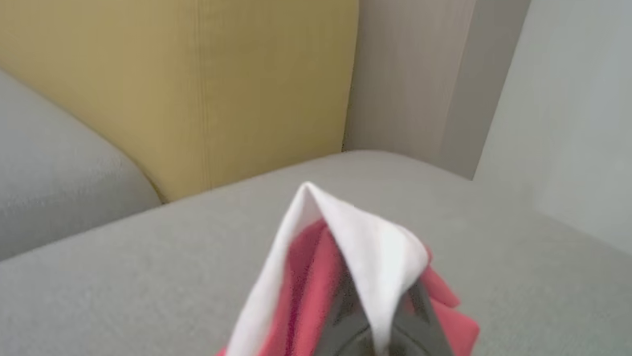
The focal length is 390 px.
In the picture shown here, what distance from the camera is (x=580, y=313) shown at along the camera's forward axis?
0.965ft

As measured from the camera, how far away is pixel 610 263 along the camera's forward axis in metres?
0.372

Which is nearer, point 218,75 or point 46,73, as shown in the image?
point 218,75

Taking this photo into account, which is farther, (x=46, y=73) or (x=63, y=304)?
(x=46, y=73)

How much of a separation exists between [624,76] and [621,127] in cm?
8.8

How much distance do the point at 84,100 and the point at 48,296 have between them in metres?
0.503

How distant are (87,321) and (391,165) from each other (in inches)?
15.98

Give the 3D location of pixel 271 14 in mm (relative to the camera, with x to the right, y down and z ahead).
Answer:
(-52, -200, 527)

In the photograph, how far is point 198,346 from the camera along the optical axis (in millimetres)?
234

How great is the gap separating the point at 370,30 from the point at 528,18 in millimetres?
320

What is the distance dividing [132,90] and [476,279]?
0.508 meters

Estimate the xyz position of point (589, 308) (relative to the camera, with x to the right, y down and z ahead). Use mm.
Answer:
(239, 113, 299)

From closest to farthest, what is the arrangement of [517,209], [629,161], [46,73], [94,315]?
[94,315] → [517,209] → [629,161] → [46,73]

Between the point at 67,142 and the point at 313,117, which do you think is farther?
the point at 313,117

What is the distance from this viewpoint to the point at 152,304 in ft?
0.870

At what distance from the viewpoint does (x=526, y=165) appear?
78.1 cm

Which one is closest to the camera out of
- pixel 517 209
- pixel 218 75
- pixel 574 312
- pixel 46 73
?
pixel 574 312

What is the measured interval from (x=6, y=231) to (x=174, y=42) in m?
0.271

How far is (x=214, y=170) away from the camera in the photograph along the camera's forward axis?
57.1 centimetres

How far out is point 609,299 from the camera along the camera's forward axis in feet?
1.033

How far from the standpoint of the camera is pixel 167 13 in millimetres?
497

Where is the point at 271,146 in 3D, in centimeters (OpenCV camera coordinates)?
(-6.2, -4.4, 60.4)

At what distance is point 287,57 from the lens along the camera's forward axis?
0.566 meters
